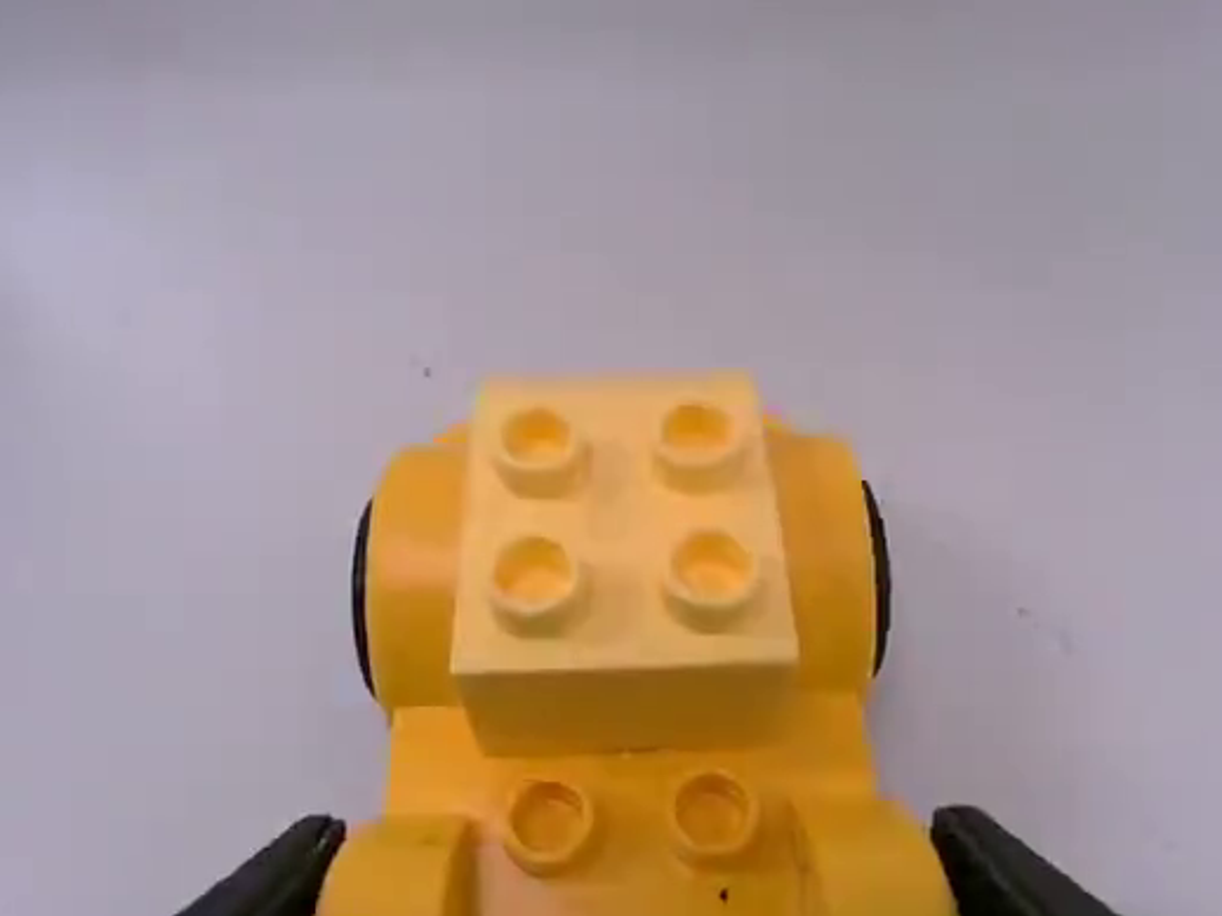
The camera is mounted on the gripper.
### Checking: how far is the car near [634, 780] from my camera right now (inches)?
Roughly 3.4 inches

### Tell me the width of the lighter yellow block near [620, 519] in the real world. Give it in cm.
Roughly 3.0 centimeters

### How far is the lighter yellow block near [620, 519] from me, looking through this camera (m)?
Roughly 0.087 meters

